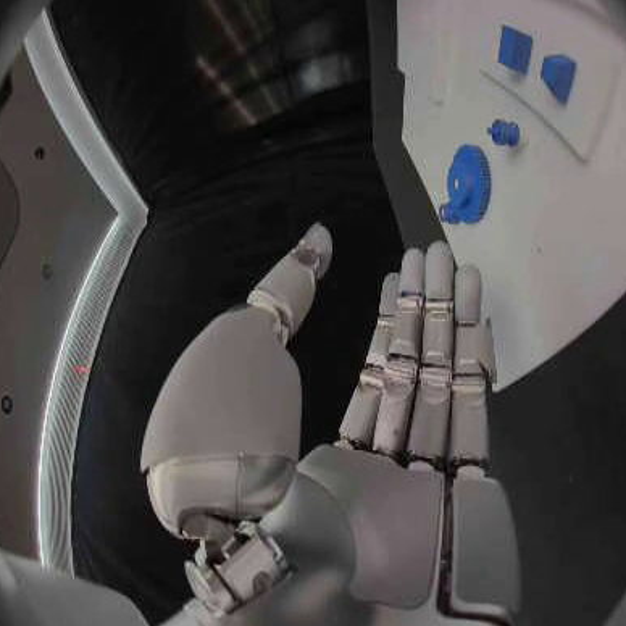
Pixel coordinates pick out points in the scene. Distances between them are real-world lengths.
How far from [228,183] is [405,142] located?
1130mm

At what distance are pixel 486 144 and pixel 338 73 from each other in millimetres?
958

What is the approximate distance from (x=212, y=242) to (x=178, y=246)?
26.1 cm

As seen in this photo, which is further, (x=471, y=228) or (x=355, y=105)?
(x=355, y=105)

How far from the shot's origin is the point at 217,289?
88.2 cm

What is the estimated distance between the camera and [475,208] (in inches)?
5.89

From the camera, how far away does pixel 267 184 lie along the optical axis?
42.06 inches

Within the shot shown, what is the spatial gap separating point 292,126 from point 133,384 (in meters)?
1.25

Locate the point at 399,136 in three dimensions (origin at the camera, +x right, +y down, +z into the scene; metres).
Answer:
(0.163, -0.277, 0.360)

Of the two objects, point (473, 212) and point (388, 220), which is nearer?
point (473, 212)

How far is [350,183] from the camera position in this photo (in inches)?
36.94

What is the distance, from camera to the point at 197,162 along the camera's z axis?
111.4 cm

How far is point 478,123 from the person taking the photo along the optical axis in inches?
5.07

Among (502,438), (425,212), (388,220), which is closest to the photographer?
(502,438)

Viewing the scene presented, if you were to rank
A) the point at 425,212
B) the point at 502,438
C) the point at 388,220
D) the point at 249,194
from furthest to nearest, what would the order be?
1. the point at 249,194
2. the point at 388,220
3. the point at 425,212
4. the point at 502,438

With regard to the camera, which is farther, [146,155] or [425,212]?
[146,155]

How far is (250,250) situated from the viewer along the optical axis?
91.5 centimetres

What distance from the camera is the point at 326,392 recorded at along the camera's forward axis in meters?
0.65

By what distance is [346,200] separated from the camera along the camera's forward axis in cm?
90.1

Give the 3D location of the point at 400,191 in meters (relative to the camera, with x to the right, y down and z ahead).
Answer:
(0.183, -0.209, 0.421)

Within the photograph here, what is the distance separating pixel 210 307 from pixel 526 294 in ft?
3.08

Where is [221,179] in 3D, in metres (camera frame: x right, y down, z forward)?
(-0.560, -0.648, 1.206)

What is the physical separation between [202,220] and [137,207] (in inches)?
27.23
